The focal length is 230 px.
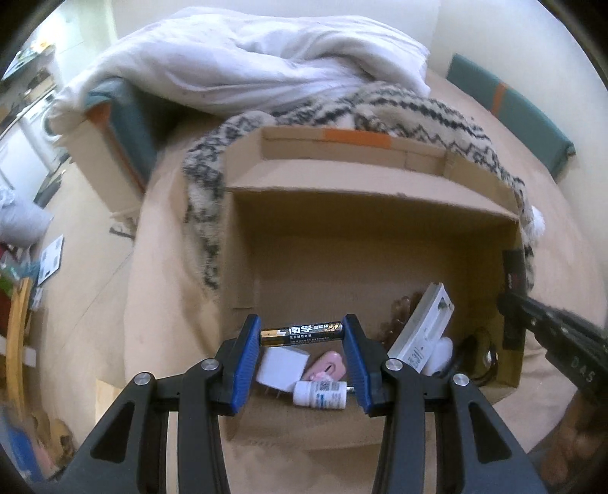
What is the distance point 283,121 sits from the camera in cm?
32.2

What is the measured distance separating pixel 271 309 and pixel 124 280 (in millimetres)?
874

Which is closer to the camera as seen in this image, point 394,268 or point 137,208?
point 394,268

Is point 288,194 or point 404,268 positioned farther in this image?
point 404,268

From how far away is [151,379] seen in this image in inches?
2.39

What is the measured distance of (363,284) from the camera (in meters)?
0.248

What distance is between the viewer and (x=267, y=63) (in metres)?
0.356

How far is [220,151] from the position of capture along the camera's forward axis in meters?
0.297

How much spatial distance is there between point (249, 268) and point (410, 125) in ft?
1.146

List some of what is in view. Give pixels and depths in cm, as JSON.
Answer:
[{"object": "white duvet", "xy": [247, 68], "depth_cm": 32.4}, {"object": "small white bottle", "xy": [321, 393], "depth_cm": 18.2}, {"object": "white cube adapter", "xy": [282, 365], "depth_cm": 20.5}, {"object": "open cardboard box", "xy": [364, 189], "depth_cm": 15.7}]

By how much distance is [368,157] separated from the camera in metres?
0.306

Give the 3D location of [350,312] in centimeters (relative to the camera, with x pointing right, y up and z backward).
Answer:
(5.1, -5.8, -24.2)

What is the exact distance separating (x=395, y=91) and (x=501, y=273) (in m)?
0.380

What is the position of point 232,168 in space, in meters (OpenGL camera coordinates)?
(-0.054, 0.070, -0.168)

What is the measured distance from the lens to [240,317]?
0.185 m

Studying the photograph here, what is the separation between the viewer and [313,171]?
212 millimetres

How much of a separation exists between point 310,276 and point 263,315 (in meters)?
0.065

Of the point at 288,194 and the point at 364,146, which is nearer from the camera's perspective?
the point at 288,194
